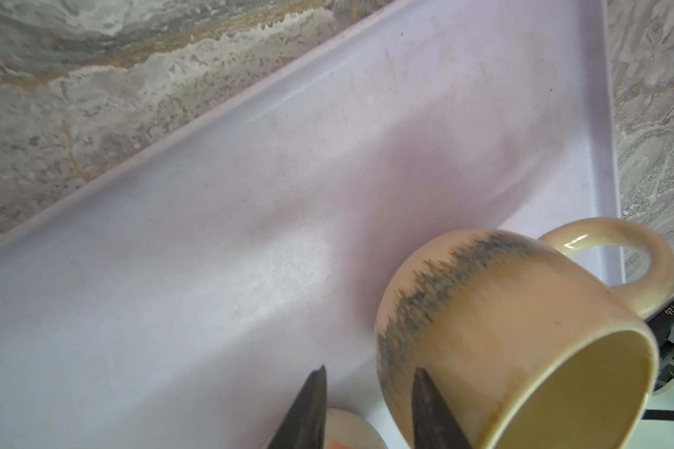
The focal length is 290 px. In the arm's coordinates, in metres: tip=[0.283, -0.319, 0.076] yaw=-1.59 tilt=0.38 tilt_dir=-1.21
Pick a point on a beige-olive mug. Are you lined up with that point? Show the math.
Beige-olive mug: at (519, 345)
Spot straight below the gripper: (324, 286)
Error right in the picture ≈ 0.040 m
Error up in the picture ≈ 0.020 m, after correcting for the viewing angle (in raw pixels, the point is below the landing spot)
Picture right, in the arm's axes = (cos(yaw), sin(yaw)) = (cos(-1.59), sin(-1.59)) = (-0.019, -1.000)
Picture up, in the arm's axes = (-sin(yaw), cos(yaw)) = (1.000, -0.019)
Move = error right × picture right + error up × picture up = 0.040 × (-0.019, -1.000) + 0.020 × (1.000, -0.019) = (0.019, -0.040) m
New position = tip + move = (0.283, -0.319) + (0.019, -0.040) = (0.302, -0.359) m
Length of the move = √(0.019² + (-0.040)²) = 0.044 m
Lined up (within 0.02 m)? 0.044 ≥ 0.02, so no
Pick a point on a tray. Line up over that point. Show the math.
Tray: at (182, 233)
Spot straight below the gripper: (324, 286)
Error right in the picture ≈ -0.057 m
Error up in the picture ≈ 0.035 m
Picture right, in the arm's axes = (cos(yaw), sin(yaw)) = (cos(-1.59), sin(-1.59)) = (-0.019, -1.000)
Picture up, in the arm's axes = (-sin(yaw), cos(yaw)) = (1.000, -0.019)
Move = error right × picture right + error up × picture up = -0.057 × (-0.019, -1.000) + 0.035 × (1.000, -0.019) = (0.036, 0.056) m
New position = tip + move = (0.283, -0.319) + (0.036, 0.056) = (0.319, -0.263) m
Length of the move = √(0.036² + 0.056²) = 0.067 m
Lined up before moving (within 0.02 m)? 0.067 ≥ 0.02, so no
